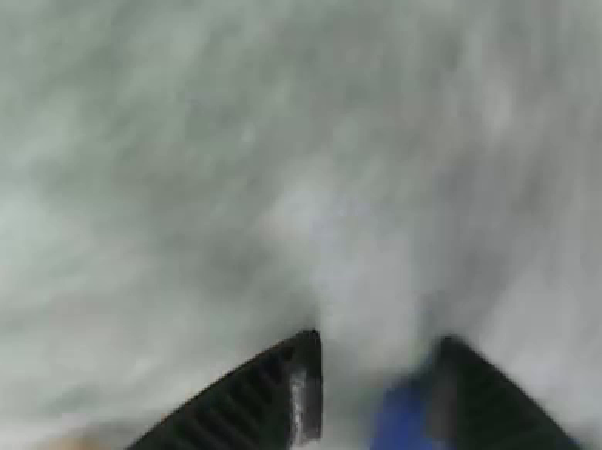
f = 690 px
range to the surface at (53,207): 10.6 cm
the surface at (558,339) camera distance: 11.8 cm
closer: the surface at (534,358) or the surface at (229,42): The surface at (229,42)
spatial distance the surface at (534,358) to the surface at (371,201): 4.4 cm
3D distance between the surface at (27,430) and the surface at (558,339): 9.5 cm
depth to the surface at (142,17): 9.3 cm
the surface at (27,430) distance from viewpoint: 12.9 cm
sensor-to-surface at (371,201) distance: 10.5 cm
